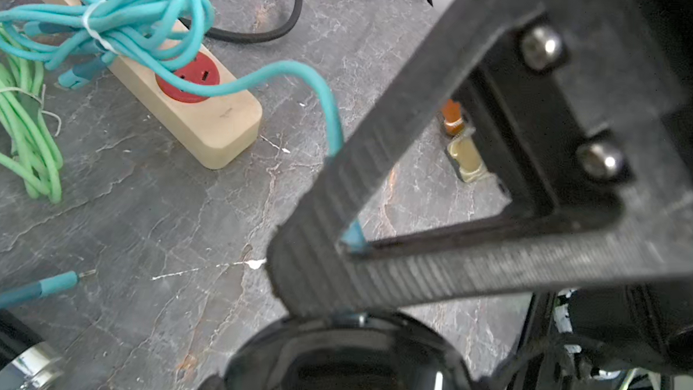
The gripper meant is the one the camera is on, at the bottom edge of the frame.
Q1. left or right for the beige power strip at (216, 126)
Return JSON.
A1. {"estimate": "left"}

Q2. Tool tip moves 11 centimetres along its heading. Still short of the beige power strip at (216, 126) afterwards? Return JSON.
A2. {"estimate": true}

